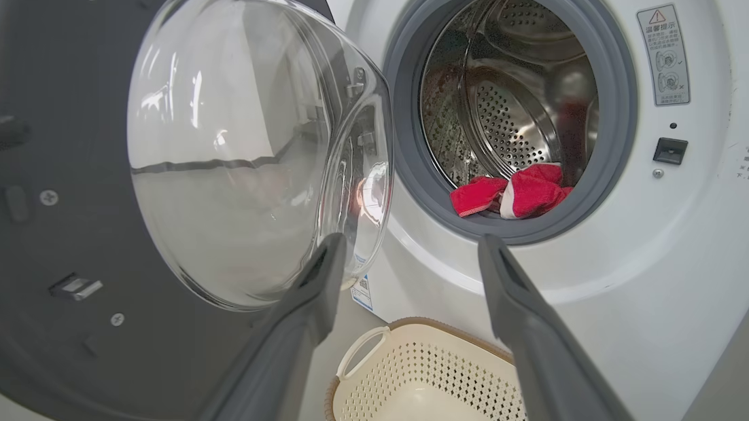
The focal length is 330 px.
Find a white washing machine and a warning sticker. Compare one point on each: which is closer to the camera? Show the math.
White washing machine: pixel (648, 266), depth ≈ 32.0 cm
Warning sticker: pixel (656, 18), depth ≈ 26.0 cm
Compare the depths: 26.0 < 32.0
Closer to the camera: warning sticker
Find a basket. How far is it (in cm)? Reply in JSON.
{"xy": [430, 385], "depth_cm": 59.7}
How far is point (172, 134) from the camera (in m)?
0.203
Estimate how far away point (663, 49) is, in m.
0.265
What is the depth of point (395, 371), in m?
0.584
